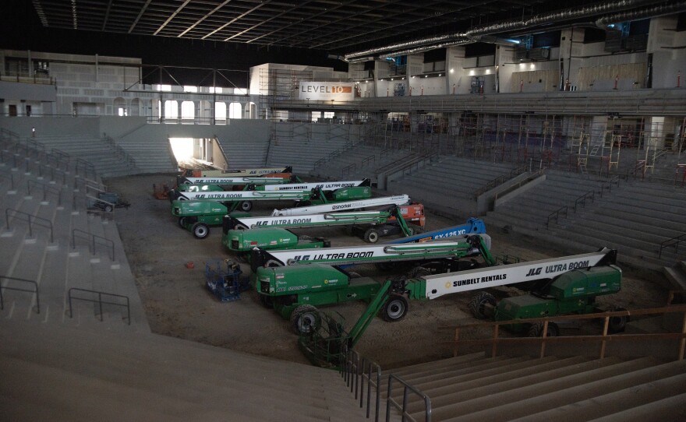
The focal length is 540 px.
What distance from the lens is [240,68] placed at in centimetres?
4859

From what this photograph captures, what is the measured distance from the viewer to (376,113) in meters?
42.6

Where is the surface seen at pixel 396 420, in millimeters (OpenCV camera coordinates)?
(600, 2351, 6012)

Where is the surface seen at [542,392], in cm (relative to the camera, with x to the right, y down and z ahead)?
(237, 215, 636)

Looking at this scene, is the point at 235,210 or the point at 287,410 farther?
the point at 235,210

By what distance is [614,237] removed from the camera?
19516 millimetres

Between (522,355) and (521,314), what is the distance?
7.81 feet

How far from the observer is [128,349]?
7.93 m

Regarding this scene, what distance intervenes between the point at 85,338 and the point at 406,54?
37.2m

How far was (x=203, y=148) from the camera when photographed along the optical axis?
48.2 meters

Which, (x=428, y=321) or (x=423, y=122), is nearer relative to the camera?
(x=428, y=321)

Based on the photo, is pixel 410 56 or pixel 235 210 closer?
pixel 235 210

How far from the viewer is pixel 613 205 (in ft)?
70.4

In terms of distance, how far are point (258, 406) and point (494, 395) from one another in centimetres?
275

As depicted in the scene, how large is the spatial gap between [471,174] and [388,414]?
2539 cm

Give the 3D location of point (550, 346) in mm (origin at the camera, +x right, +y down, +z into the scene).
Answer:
(3372, 2208, 8688)

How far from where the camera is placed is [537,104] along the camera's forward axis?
29.3 m

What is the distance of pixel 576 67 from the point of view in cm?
3078

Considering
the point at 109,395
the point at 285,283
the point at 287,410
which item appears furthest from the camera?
the point at 285,283

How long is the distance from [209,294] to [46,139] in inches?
1108

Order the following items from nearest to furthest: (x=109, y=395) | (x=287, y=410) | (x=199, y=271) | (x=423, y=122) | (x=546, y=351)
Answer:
(x=109, y=395), (x=287, y=410), (x=546, y=351), (x=199, y=271), (x=423, y=122)

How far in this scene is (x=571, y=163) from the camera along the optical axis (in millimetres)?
27281

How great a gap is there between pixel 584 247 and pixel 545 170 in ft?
25.1
